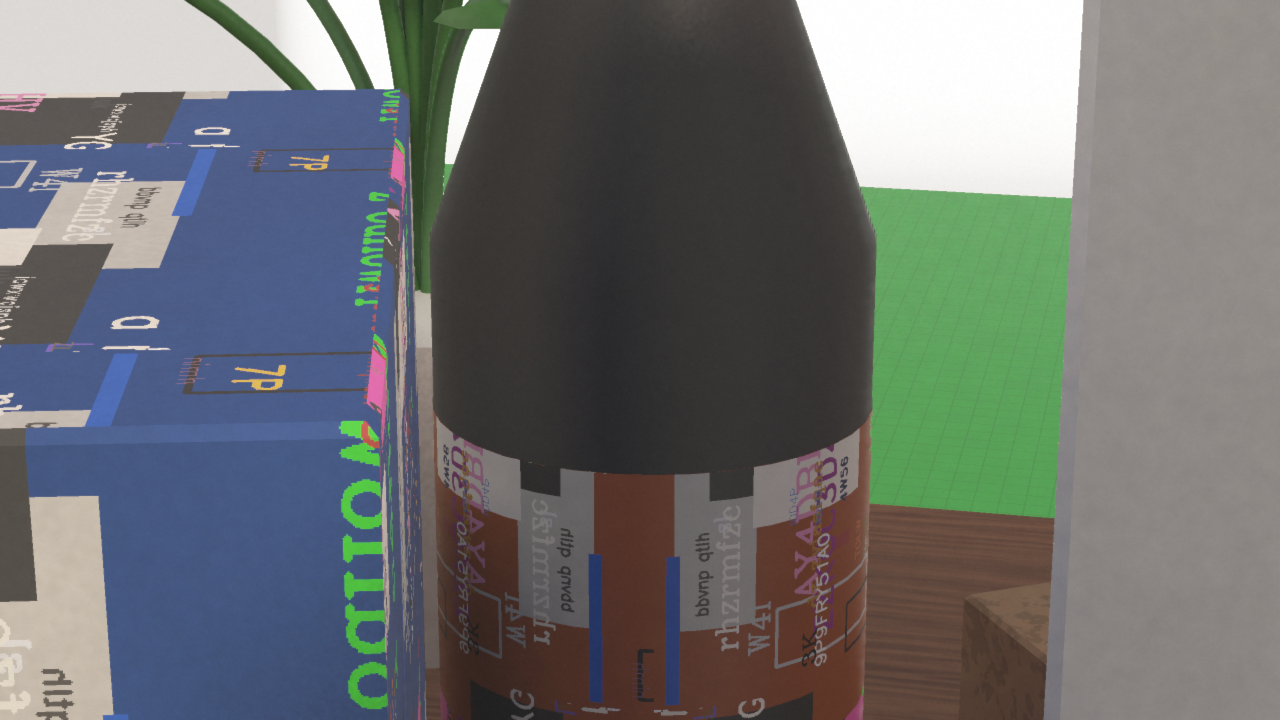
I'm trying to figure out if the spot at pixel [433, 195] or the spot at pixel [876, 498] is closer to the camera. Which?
the spot at pixel [433, 195]
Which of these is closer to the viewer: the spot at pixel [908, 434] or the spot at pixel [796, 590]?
the spot at pixel [796, 590]
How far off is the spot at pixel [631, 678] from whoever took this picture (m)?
approx. 0.333 meters
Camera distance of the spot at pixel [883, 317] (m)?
approx. 3.964 meters
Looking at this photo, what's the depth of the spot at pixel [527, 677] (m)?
approx. 0.339 meters
